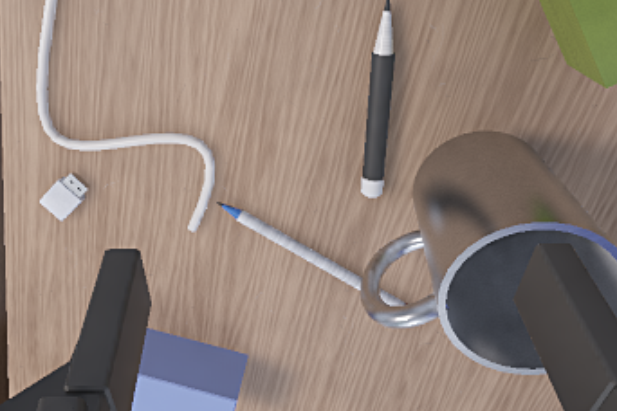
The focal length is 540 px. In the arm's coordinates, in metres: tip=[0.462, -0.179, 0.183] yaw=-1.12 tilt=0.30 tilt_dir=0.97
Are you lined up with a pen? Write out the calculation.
Pen: at (303, 251)
Where the gripper would land: (344, 69)
Gap right in the picture ≈ -0.019 m
Gap up in the picture ≈ -0.108 m
Picture right, in the arm's axes = (cos(yaw), sin(yaw)) = (cos(-1.12), sin(-1.12)) = (0.436, -0.900)
Picture up, in the arm's axes = (-sin(yaw), cos(yaw)) = (0.900, 0.436)
Move = gap right · picture right + gap up · picture up = -0.019 · (0.436, -0.900) + (-0.108) · (0.900, 0.436) = (-0.105, -0.030) m
Target = tip + move = (0.462, -0.179) + (-0.105, -0.030) = (0.357, -0.209) m
Length of the move = √((-0.105)² + (-0.030)²) = 0.109 m
Lined up (within 0.02 m)? 0.109 ≥ 0.02, so no
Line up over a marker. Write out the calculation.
Marker: at (379, 107)
Where the gripper would land: (344, 69)
Gap right in the picture ≈ 0.019 m
Gap up in the picture ≈ -0.017 m
Picture right, in the arm's axes = (cos(yaw), sin(yaw)) = (cos(-1.12), sin(-1.12)) = (0.436, -0.900)
Picture up, in the arm's axes = (-sin(yaw), cos(yaw)) = (0.900, 0.436)
Move = gap right · picture right + gap up · picture up = 0.019 · (0.436, -0.900) + (-0.017) · (0.900, 0.436) = (-0.007, -0.025) m
Target = tip + move = (0.462, -0.179) + (-0.007, -0.025) = (0.455, -0.204) m
Length of the move = √((-0.007)² + (-0.025)²) = 0.026 m
Lined up to begin with (within 0.02 m)? 0.026 ≥ 0.02, so no
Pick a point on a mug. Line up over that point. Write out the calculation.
Mug: at (473, 211)
Where the gripper would land: (344, 69)
Gap right in the picture ≈ 0.054 m
Gap up in the picture ≈ -0.038 m
Picture right, in the arm's axes = (cos(yaw), sin(yaw)) = (cos(-1.12), sin(-1.12)) = (0.436, -0.900)
Picture up, in the arm's axes = (-sin(yaw), cos(yaw)) = (0.900, 0.436)
Move = gap right · picture right + gap up · picture up = 0.054 · (0.436, -0.900) + (-0.038) · (0.900, 0.436) = (-0.011, -0.065) m
Target = tip + move = (0.462, -0.179) + (-0.011, -0.065) = (0.451, -0.244) m
Length of the move = √((-0.011)² + (-0.065)²) = 0.066 m
Lined up to begin with (within 0.02 m)? 0.066 ≥ 0.02, so no
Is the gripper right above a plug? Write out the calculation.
Plug: at (65, 195)
Where the gripper would land: (344, 69)
Gap right in the picture ≈ -0.164 m
Gap up in the picture ≈ -0.079 m
Picture right, in the arm's axes = (cos(yaw), sin(yaw)) = (cos(-1.12), sin(-1.12)) = (0.436, -0.900)
Picture up, in the arm's axes = (-sin(yaw), cos(yaw)) = (0.900, 0.436)
Move = gap right · picture right + gap up · picture up = -0.164 · (0.436, -0.900) + (-0.079) · (0.900, 0.436) = (-0.143, 0.113) m
Target = tip + move = (0.462, -0.179) + (-0.143, 0.113) = (0.319, -0.066) m
Length of the move = √((-0.143)² + 0.113²) = 0.182 m
Lined up (within 0.02 m)? 0.182 ≥ 0.02, so no
